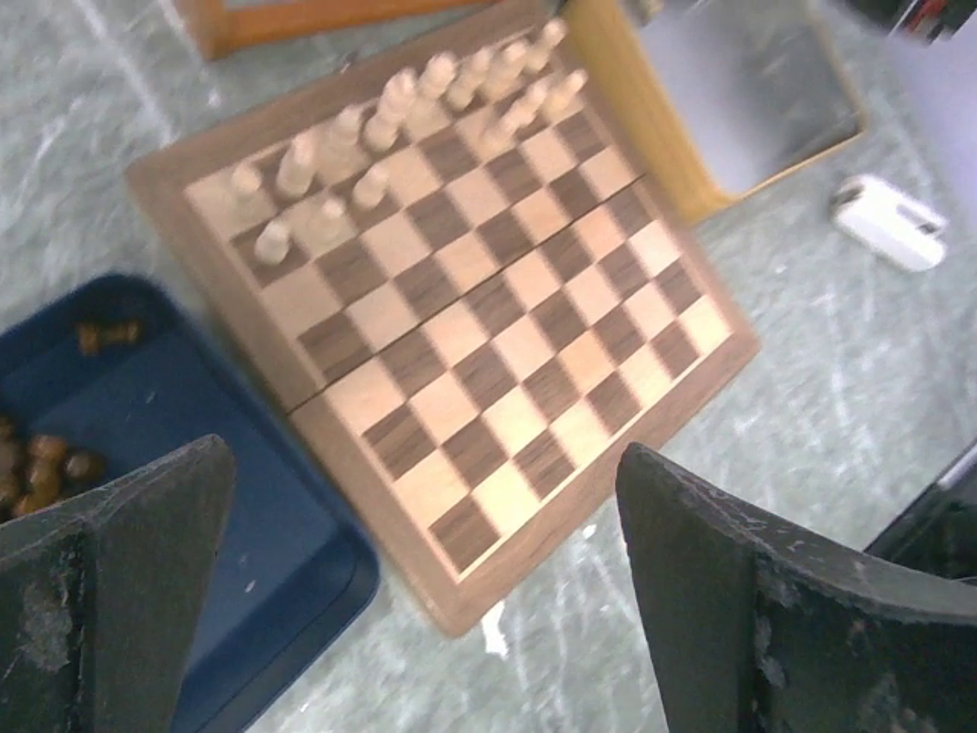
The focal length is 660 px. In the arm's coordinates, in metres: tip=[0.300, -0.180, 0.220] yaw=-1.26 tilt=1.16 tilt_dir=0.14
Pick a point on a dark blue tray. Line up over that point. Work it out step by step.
Dark blue tray: at (133, 400)
Spot straight below the gripper: (283, 492)
Gap right in the image ≈ -0.075 m
Gap up in the image ≈ 0.042 m
Image right, in the arm's axes = (cos(yaw), sin(yaw)) = (cos(-1.26), sin(-1.26)) = (0.306, -0.952)
Image up, in the arm's axes = (-sin(yaw), cos(yaw)) = (0.952, 0.306)
Move = gap right × image right + gap up × image up = -0.075 × (0.306, -0.952) + 0.042 × (0.952, 0.306) = (0.017, 0.084) m
New position = tip + move = (0.300, -0.180) + (0.017, 0.084) = (0.317, -0.096) m
Length of the move = √(0.017² + 0.084²) = 0.086 m
Lined up before the move (within 0.02 m)? 0.086 ≥ 0.02, so no
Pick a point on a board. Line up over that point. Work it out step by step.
Board: at (506, 332)
Spot straight below the gripper: (283, 492)
Gap right in the image ≈ 0.115 m
Gap up in the image ≈ 0.094 m
Image right, in the arm's axes = (cos(yaw), sin(yaw)) = (cos(-1.26), sin(-1.26)) = (0.306, -0.952)
Image up, in the arm's axes = (-sin(yaw), cos(yaw)) = (0.952, 0.306)
Move = gap right × image right + gap up × image up = 0.115 × (0.306, -0.952) + 0.094 × (0.952, 0.306) = (0.125, -0.081) m
New position = tip + move = (0.300, -0.180) + (0.125, -0.081) = (0.425, -0.261) m
Length of the move = √(0.125² + (-0.081)²) = 0.149 m
Lined up before the move (within 0.02 m)? 0.149 ≥ 0.02, so no
